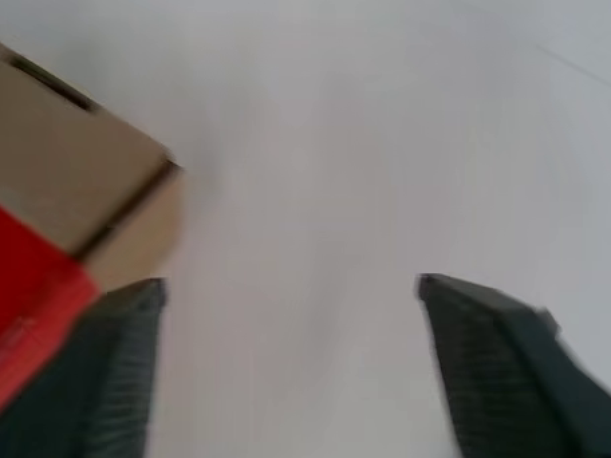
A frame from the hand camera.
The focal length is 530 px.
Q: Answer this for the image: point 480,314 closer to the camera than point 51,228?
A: yes
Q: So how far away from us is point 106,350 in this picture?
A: 6.8 centimetres
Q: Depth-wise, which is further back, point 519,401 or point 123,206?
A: point 123,206
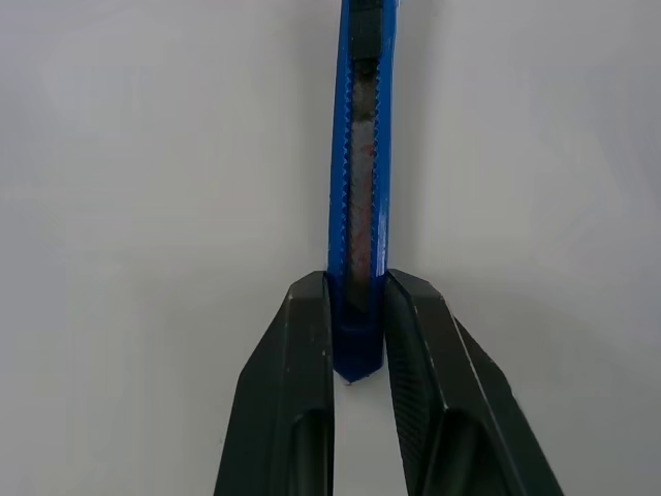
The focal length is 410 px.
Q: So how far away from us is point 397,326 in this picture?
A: 7.7 centimetres
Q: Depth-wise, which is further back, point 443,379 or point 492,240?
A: point 492,240
